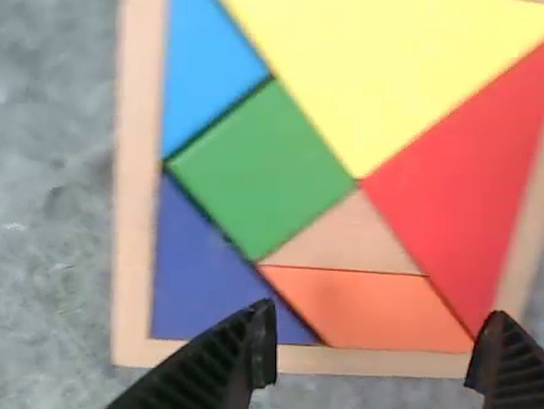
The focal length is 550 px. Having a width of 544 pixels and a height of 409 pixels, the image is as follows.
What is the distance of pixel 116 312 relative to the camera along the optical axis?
0.562 feet

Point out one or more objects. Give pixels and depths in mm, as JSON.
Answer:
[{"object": "yellow triangle", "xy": [377, 56], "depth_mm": 156}, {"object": "square wooden tray", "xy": [141, 159], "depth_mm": 158}, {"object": "red triangle", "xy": [480, 196], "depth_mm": 175}, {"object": "small tan triangle", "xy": [347, 238], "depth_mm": 173}, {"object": "light blue triangle", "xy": [208, 62], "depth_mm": 151}, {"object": "green square", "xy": [262, 172], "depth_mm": 162}]

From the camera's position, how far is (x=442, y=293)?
0.603 feet

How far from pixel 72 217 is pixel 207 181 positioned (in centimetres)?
4.0

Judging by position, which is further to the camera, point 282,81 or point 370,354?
point 370,354

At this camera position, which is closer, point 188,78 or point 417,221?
point 188,78

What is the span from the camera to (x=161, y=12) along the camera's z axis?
146 mm

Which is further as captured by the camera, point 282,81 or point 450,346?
point 450,346

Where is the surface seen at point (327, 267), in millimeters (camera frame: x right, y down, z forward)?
(18, 20, 175)

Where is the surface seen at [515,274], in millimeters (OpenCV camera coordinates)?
(84, 24, 187)

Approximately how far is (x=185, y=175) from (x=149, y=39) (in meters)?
0.037

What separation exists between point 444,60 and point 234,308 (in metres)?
0.098

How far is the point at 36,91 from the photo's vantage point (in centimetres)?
15.2

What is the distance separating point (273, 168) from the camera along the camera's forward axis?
0.162 metres

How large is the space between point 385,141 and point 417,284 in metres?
0.051

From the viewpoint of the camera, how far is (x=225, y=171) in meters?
0.161

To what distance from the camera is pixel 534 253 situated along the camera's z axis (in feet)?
0.609

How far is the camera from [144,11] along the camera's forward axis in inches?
5.77
